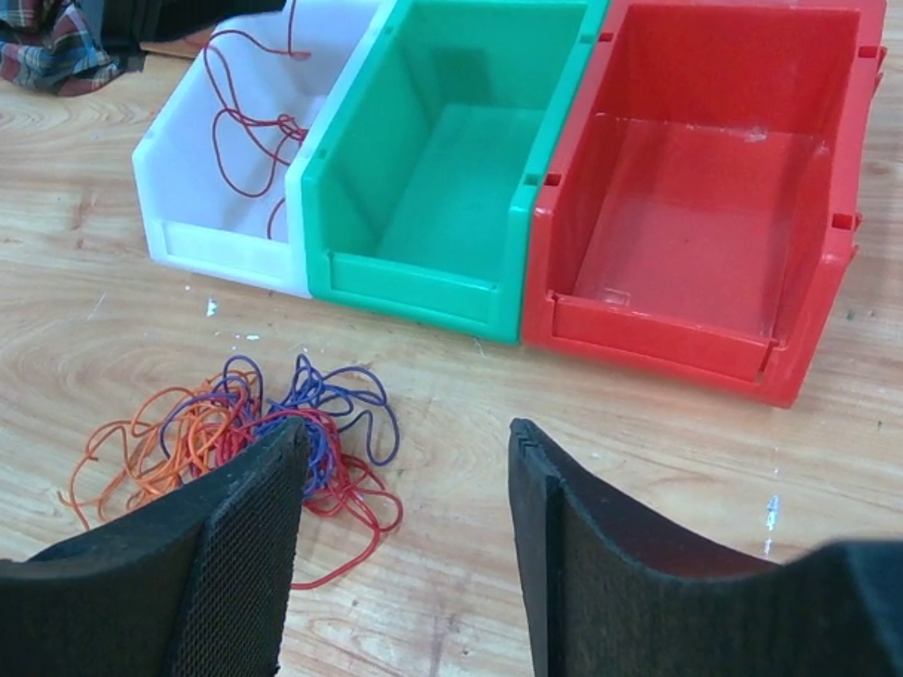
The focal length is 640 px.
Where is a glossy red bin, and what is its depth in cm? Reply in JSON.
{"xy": [697, 218], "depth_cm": 33.8}
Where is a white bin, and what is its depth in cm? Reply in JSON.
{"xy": [333, 28], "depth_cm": 40.0}
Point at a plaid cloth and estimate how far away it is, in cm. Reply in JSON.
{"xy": [27, 37], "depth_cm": 57.7}
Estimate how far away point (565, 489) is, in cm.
9.8
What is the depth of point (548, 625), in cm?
9.1
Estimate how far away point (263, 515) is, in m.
0.10
